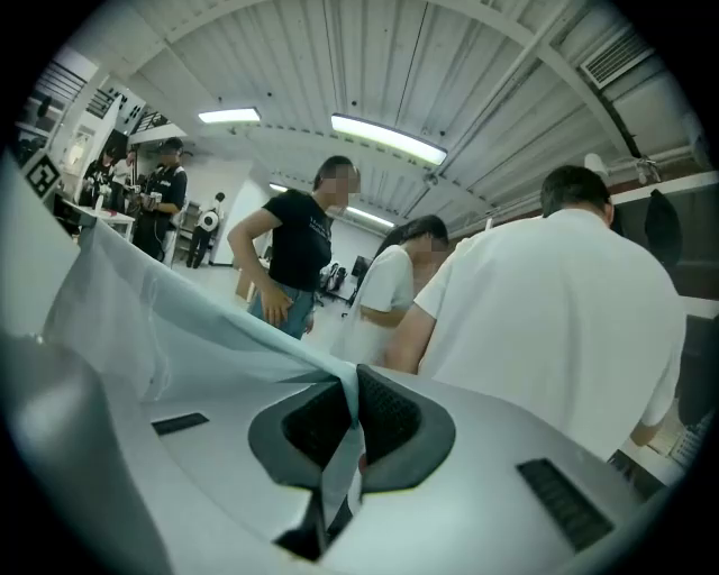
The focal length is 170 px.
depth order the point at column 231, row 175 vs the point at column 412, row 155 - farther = the point at column 231, row 175
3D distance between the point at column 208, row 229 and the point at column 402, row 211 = 13 ft
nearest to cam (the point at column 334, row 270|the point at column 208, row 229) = the point at column 208, row 229
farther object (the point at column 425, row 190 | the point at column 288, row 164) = the point at column 288, row 164
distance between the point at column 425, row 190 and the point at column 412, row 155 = 3 ft
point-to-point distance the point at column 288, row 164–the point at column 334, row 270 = 9 ft
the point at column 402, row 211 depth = 12 ft
